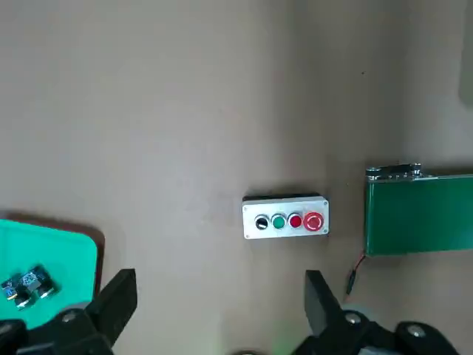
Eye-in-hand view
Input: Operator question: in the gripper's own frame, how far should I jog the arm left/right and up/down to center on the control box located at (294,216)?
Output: Go 0.112 m right and 0.068 m down.
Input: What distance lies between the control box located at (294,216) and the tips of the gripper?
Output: I estimate 0.420 m.
